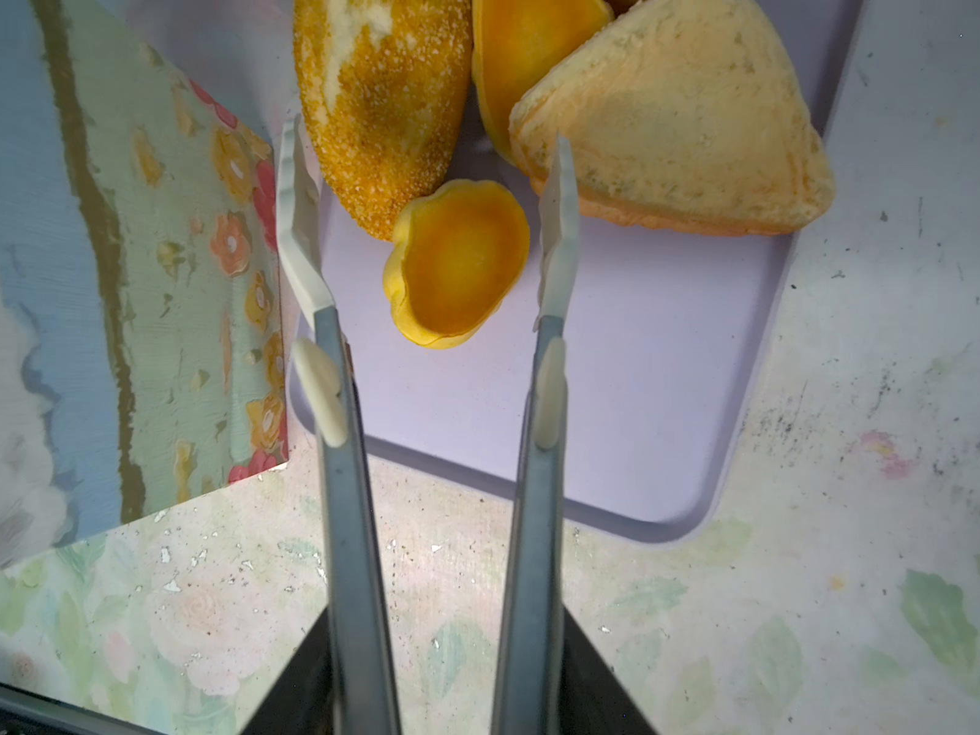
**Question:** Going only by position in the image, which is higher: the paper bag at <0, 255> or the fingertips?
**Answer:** the paper bag at <0, 255>

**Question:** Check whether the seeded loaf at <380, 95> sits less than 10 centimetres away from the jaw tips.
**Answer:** no

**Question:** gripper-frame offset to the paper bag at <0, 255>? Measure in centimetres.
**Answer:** left: 14.0 centimetres; up: 6.3 centimetres; forward: 7.7 centimetres

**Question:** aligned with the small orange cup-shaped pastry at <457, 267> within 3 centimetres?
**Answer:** no

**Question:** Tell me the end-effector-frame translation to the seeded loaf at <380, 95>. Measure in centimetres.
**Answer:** left: 2.5 centimetres; up: 11.5 centimetres; forward: 18.0 centimetres

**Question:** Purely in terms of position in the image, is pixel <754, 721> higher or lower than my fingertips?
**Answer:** lower

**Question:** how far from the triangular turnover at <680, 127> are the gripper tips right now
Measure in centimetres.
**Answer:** 21.3 centimetres

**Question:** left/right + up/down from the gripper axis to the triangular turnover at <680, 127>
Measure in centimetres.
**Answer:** right: 11.1 centimetres; up: 10.1 centimetres

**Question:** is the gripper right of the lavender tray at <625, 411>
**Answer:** no

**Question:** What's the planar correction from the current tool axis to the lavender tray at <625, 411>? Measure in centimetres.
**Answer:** right: 11.2 centimetres; down: 3.5 centimetres

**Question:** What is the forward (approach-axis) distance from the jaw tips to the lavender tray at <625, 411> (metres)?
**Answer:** 0.148 metres

